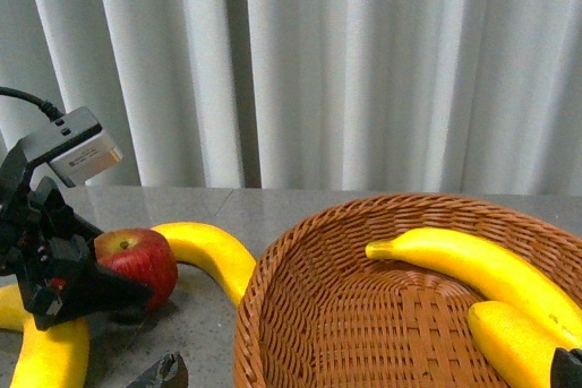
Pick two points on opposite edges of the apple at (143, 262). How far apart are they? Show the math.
True size: about 6.8 cm
Edges: (112, 231), (171, 290)
Apparent size = sqrt((171 - 112)^2 + (290 - 231)^2) = 83 px
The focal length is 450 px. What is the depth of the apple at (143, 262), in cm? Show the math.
Distance = focal length * true size / apparent size = 450 * 6.8 / 83 = 36.9 cm
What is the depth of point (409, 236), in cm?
39.5
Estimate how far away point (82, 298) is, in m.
0.302
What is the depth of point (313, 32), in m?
0.559
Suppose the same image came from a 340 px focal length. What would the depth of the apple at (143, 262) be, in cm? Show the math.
Distance = focal length * true size / apparent size = 340 * 6.8 / 83 = 27.9 cm
